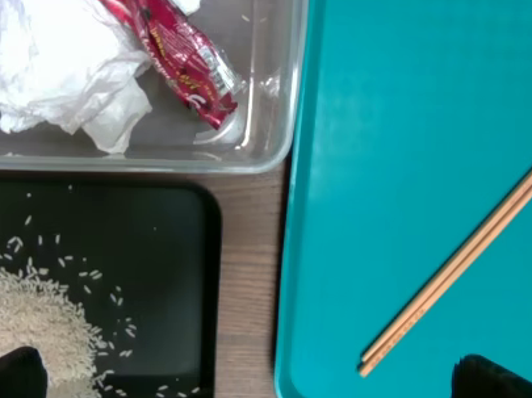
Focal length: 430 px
<question>Looking at the gripper, is the red wrapper off to its left or its right?</question>
<answer>left</answer>
<question>Along the gripper's forward direction, how far do the fingertips have left to the black tray at (x=197, y=298) (cm)? Digits only.</question>
<answer>20</answer>
<question>how far left right up down to get on the crumpled white napkin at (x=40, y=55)
Answer in cm. Digits only. Positive means right and up.</question>
<answer>[-12, 5]</answer>
<question>Compute the distance from the fingertips to the teal tray at (x=422, y=62). Answer in cm. Digits only.</question>
<answer>29</answer>
